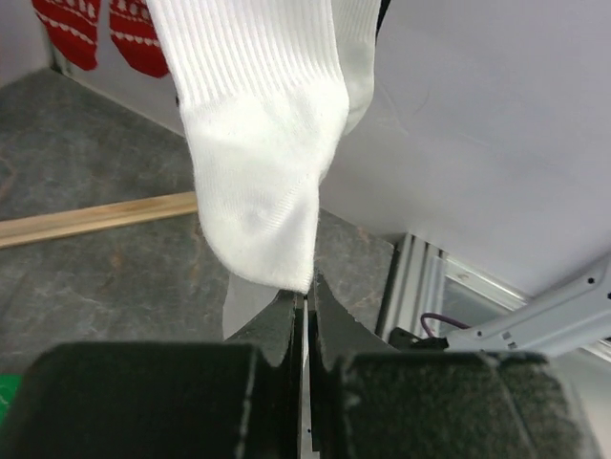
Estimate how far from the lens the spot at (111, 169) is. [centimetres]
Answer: 57.7
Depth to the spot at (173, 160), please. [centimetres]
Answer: 63.1
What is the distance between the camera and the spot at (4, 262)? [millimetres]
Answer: 443
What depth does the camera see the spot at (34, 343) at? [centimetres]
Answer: 40.5
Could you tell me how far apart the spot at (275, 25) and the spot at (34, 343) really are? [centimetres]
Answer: 44.1
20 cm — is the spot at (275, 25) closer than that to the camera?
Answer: Yep.
